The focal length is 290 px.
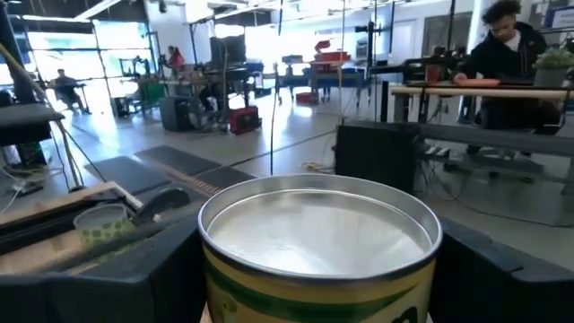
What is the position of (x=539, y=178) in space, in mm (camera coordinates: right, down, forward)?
(1802, 106, 2062)

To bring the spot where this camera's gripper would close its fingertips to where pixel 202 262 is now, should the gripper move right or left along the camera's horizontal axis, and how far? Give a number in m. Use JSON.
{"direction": "left", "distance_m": 0.034}

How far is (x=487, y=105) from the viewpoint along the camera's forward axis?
1.903m

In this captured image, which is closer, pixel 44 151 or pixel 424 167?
pixel 424 167

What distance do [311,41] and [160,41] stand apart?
2.631m

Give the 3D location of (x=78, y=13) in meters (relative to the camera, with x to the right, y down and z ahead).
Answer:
(-3.427, -2.475, 4.827)

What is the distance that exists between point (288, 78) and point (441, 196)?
12.697ft

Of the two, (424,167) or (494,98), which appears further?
(424,167)

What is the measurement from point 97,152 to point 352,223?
14.665ft

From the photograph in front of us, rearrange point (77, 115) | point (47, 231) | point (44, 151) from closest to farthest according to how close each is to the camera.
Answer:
1. point (47, 231)
2. point (44, 151)
3. point (77, 115)

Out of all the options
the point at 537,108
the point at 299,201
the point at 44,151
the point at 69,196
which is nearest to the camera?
the point at 299,201

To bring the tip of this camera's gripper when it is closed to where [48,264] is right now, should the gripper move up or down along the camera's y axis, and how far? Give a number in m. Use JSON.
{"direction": "down", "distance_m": 0.122}

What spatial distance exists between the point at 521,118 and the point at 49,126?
2399mm

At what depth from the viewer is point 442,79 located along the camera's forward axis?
2187 millimetres

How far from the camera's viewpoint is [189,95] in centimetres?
465.5

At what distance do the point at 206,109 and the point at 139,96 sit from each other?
1412mm

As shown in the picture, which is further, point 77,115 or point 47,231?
point 77,115

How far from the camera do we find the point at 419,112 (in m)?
2.221

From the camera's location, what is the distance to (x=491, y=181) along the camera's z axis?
2385mm

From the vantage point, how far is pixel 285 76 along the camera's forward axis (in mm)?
5425

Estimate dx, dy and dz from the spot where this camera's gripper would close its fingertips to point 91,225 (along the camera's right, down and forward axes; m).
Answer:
(-0.271, 0.065, 0.282)

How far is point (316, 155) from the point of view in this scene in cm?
332.9

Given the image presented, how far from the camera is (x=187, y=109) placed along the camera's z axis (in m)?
4.688

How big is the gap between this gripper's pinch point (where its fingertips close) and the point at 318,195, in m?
0.010

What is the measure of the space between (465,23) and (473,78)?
1986 mm

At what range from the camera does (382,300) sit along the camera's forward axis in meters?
0.063

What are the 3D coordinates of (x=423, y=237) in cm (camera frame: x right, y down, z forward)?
(4.3, 2.3, 9.0)
